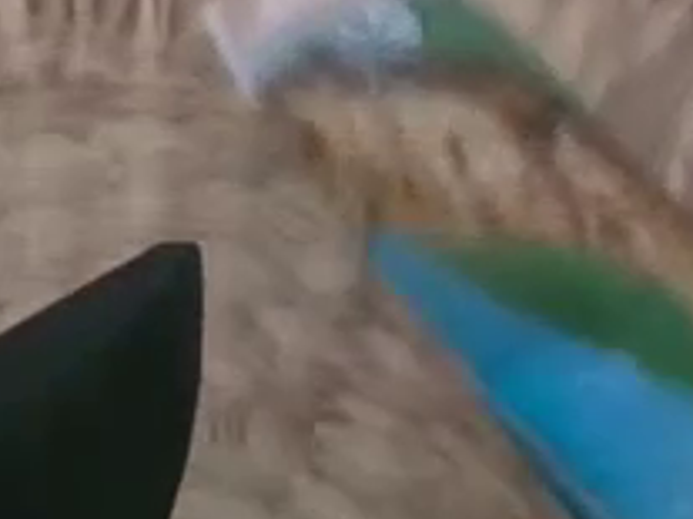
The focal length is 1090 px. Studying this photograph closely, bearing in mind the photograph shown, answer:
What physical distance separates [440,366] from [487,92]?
0.113 feet

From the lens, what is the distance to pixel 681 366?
0.373 feet

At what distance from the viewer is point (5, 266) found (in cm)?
14.2

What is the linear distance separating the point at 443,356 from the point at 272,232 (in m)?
0.026

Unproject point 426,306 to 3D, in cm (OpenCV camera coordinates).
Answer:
(0.9, 0.5, 12.4)

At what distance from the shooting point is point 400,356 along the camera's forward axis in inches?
5.34

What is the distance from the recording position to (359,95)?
132mm

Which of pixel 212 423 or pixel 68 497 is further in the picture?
pixel 212 423

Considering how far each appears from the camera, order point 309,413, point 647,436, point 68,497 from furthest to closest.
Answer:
point 309,413
point 647,436
point 68,497

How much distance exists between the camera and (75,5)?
0.141 metres

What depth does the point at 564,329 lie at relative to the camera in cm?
11.7

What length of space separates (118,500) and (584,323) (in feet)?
0.174

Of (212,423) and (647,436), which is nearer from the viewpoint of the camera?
(647,436)

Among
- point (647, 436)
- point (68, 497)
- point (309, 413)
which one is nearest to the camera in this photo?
point (68, 497)

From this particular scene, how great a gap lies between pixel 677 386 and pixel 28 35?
92mm

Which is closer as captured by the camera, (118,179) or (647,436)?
(647,436)

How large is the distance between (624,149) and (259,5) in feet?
0.164

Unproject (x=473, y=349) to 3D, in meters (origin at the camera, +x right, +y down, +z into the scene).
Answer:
(0.015, 0.010, 0.123)

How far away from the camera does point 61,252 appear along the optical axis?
14.2 centimetres

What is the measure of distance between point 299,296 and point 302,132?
0.021 m

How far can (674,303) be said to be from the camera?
116 mm

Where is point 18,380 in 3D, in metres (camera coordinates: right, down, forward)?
(-0.024, 0.009, 0.082)

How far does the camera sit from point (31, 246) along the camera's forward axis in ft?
0.466
